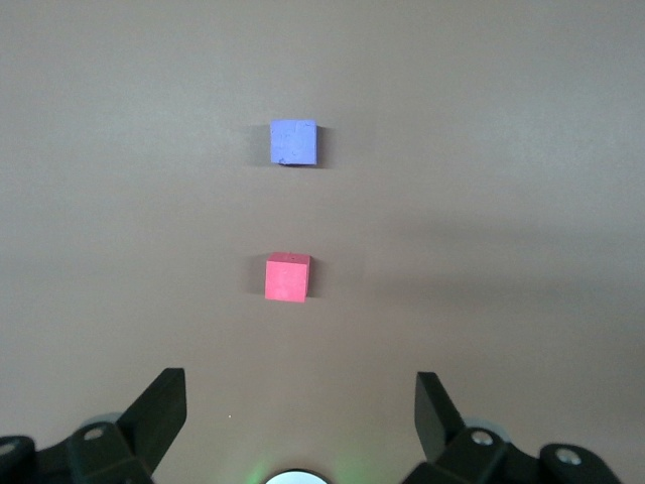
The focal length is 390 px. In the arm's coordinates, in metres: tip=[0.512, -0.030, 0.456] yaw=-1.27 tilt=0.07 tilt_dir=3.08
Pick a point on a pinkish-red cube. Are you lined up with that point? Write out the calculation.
Pinkish-red cube: at (287, 269)
Spot straight below the gripper: (326, 240)
Gap right in the picture: about -0.057 m
Gap up in the picture: about -0.034 m
Picture right, in the arm's axes = (cos(yaw), sin(yaw)) = (cos(-1.27), sin(-1.27)) = (0.296, -0.955)
Picture up, in the arm's axes = (-sin(yaw), cos(yaw)) = (0.955, 0.296)
Move = gap right * picture right + gap up * picture up = -0.057 * (0.296, -0.955) + (-0.034) * (0.955, 0.296) = (-0.049, 0.044) m
Goal = tip + move = (0.512, -0.030) + (-0.049, 0.044) = (0.463, 0.014) m
Distance to move = sqrt((-0.049)^2 + 0.044^2) = 0.066 m
Lined up (within 0.02 m)? 0.066 >= 0.02, so no
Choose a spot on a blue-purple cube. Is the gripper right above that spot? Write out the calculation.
Blue-purple cube: at (292, 135)
Spot straight below the gripper: (326, 240)
Gap right in the picture: about -0.043 m
Gap up in the picture: about 0.156 m
Picture right, in the arm's axes = (cos(yaw), sin(yaw)) = (cos(-1.27), sin(-1.27)) = (0.296, -0.955)
Picture up, in the arm's axes = (-sin(yaw), cos(yaw)) = (0.955, 0.296)
Move = gap right * picture right + gap up * picture up = -0.043 * (0.296, -0.955) + 0.156 * (0.955, 0.296) = (0.136, 0.087) m
Goal = tip + move = (0.512, -0.030) + (0.136, 0.087) = (0.648, 0.057) m
Distance to move = sqrt(0.136^2 + 0.087^2) = 0.161 m
Lined up (within 0.02 m)? 0.161 >= 0.02, so no
